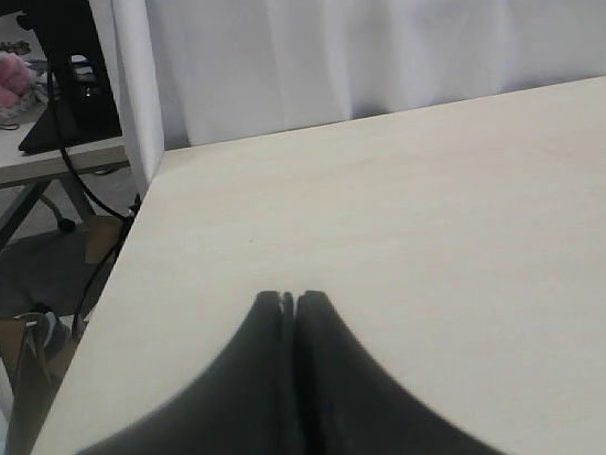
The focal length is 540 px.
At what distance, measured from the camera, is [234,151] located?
0.648m

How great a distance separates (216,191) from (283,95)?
154 mm

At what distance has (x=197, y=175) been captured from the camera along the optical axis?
0.613m

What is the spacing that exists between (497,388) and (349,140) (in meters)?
0.359

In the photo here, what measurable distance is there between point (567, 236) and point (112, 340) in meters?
0.352

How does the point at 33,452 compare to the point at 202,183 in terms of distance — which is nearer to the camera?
the point at 33,452

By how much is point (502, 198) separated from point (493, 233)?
0.050m

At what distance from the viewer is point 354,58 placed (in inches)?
24.52

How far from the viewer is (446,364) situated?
1.113ft

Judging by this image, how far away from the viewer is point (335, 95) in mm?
644

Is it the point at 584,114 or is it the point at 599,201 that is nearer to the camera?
the point at 599,201

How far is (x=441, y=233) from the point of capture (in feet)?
1.465

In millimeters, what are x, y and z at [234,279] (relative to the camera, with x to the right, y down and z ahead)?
(-56, 42, 445)

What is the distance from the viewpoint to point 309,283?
423 millimetres

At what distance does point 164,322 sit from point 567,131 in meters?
0.424

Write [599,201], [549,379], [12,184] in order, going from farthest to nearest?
[12,184] → [599,201] → [549,379]

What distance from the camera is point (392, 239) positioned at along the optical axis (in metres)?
0.451

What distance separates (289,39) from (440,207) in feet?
0.887

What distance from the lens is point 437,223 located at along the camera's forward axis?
1.504 feet

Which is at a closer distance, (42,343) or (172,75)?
(172,75)

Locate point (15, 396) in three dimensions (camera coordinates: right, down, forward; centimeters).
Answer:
(-42.8, 25.1, 82.2)

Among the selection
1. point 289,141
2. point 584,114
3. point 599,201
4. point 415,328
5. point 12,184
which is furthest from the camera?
point 12,184

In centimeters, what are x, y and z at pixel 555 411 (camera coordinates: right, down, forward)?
(13.7, 10.0, 30.1)
